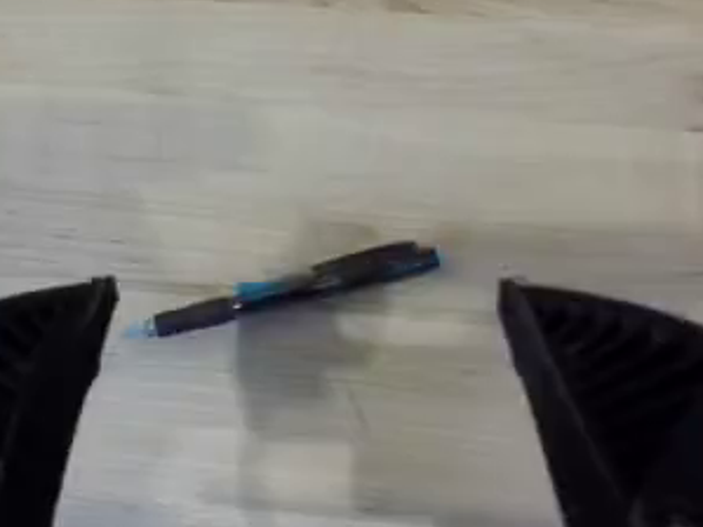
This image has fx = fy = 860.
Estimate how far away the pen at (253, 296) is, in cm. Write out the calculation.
Physical size: about 14.2 cm
Edge pixels: (129, 328), (435, 251)
Size in the image = sqrt((435 - 129)^2 + (328 - 251)^2) = 316 px
Depth = focal length * physical size / size in the image = 860 * 14.2 / 316 = 38.6 cm
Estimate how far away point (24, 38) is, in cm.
40.6
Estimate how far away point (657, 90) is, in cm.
37.6
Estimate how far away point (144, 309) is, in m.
0.392
